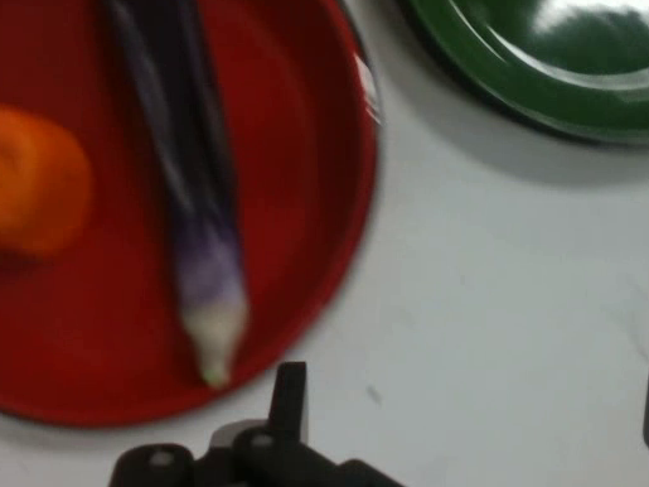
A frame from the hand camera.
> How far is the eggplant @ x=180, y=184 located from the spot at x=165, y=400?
94 millimeters
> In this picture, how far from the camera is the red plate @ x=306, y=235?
358 millimeters
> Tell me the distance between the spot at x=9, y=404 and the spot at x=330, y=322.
143 millimeters
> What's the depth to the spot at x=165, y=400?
333 millimeters
